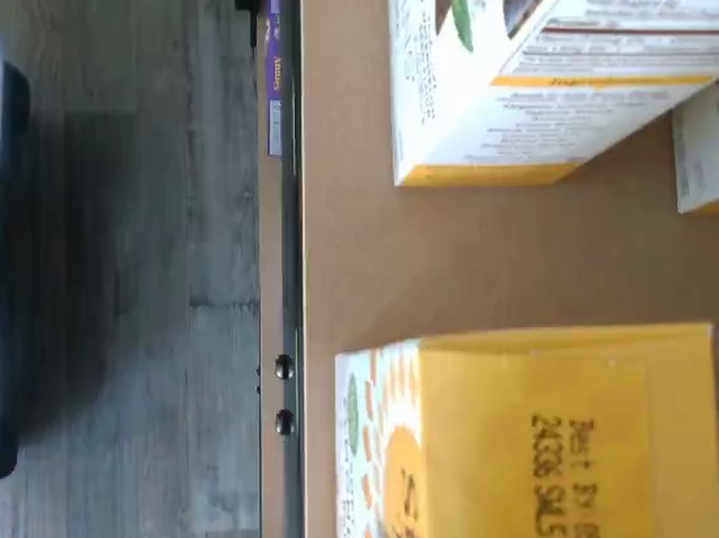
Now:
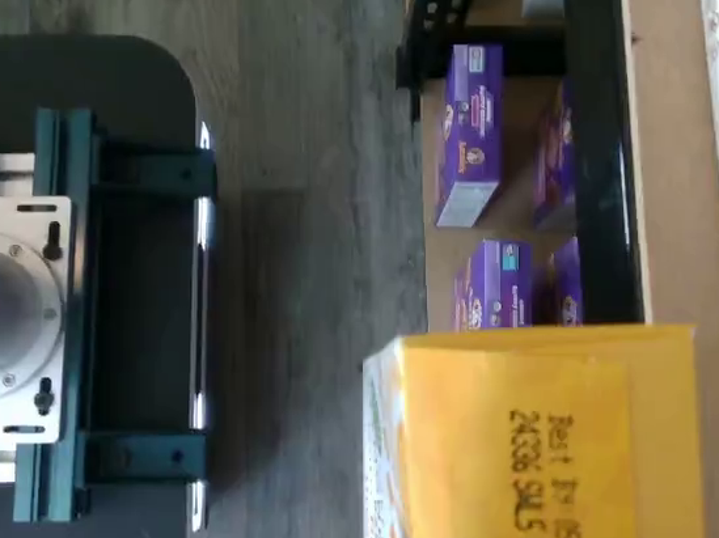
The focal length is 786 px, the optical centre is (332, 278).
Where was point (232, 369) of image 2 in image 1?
[53, 304]
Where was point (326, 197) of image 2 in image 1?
[159, 122]
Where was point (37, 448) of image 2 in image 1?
out of view
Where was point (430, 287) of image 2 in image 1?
[262, 218]
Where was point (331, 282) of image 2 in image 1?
[163, 212]
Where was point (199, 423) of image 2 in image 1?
out of view
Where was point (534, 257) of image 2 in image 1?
hidden
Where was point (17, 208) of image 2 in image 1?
out of view
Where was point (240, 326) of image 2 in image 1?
[62, 258]
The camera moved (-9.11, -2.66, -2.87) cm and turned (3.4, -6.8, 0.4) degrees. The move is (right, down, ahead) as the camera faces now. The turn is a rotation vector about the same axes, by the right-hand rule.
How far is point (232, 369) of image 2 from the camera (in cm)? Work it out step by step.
Same point in image 1: (53, 304)
Lens distortion: small
Corrected for the turn = (53, 304) rotated by (-3.4, 6.8, -0.4) degrees = (154, 351)
Disparity in x = 154 - 232 = -78 px
Pixels from centre = 154 - 332 = -178 px
Depth = (focal length * move right - pixels from centre * move ahead) / disparity = (786 * (-9.11) - (-178) * (-2.87)) / (-78) = (-7160.46 - 510.86) / (-78) = -7671.32 / (-78) = 98.4 cm
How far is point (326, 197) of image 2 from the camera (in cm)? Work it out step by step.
Same point in image 1: (159, 122)
Lens distortion: small
Corrected for the turn = (159, 122) rotated by (-3.4, 6.8, -0.4) degrees = (255, 173)
Disparity in x = 255 - 326 = -71 px
Pixels from centre = 255 - 332 = -77 px
Depth = (focal length * move right - pixels from centre * move ahead) / disparity = (786 * (-9.11) - (-77) * (-2.87)) / (-71) = (-7160.46 - 220.99) / (-71) = -7381.45 / (-71) = 104.0 cm
